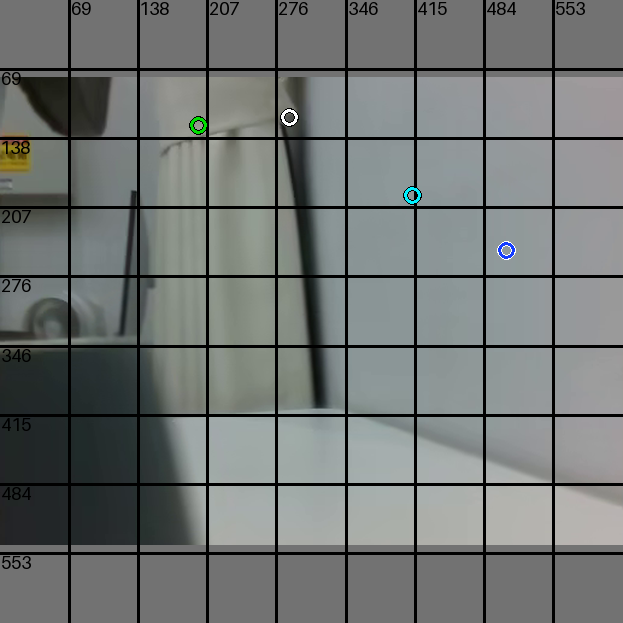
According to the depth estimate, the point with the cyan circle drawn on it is 56.5 cm from the camera.
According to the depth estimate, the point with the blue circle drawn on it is 42.8 cm from the camera.
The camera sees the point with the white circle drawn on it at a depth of 92.8 cm.
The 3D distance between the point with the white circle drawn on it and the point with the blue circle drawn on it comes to 56.1 cm.
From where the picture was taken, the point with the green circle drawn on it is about 86.6 cm away.
